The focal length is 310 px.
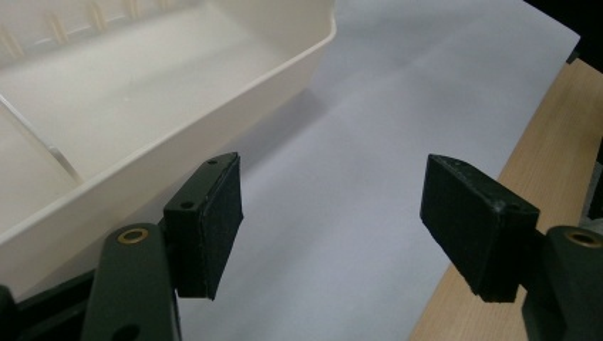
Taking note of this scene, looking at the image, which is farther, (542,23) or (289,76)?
(542,23)

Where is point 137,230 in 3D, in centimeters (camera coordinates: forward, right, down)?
(7.0, -3.8, 1.4)

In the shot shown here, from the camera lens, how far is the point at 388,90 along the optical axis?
0.831 feet

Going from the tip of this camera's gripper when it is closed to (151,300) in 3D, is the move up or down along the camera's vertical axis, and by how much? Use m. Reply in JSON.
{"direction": "down", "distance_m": 0.020}

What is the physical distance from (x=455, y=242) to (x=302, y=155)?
121 mm

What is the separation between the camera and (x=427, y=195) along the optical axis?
110 mm

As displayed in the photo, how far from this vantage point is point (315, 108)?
0.22 meters

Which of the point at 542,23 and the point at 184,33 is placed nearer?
the point at 184,33

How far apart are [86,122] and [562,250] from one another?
210 mm

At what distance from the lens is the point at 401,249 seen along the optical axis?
180 mm

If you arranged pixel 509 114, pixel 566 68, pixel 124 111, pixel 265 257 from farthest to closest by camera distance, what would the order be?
pixel 566 68, pixel 509 114, pixel 124 111, pixel 265 257

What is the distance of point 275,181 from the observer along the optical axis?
0.18 m

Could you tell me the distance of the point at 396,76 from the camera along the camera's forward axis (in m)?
0.27

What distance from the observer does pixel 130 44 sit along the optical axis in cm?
20.8

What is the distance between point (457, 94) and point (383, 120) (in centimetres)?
9.2

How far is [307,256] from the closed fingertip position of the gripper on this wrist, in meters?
0.07

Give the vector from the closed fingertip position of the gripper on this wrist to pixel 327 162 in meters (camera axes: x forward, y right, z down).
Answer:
(0.088, 0.007, -0.007)

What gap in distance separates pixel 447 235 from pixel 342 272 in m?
0.08

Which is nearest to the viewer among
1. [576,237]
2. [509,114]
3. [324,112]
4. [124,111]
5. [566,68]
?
[576,237]

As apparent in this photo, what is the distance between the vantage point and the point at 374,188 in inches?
7.80

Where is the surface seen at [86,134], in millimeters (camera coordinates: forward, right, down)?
(168, -118, -20)

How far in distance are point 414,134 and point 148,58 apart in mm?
196

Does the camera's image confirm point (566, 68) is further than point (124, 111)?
Yes

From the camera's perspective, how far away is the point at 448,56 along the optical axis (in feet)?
1.00

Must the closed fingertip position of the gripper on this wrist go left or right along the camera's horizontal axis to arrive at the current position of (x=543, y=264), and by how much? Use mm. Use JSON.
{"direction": "right", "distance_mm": 43}

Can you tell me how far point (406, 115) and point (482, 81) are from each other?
116mm

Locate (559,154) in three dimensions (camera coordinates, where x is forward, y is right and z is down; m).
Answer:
(0.288, 0.243, -0.016)
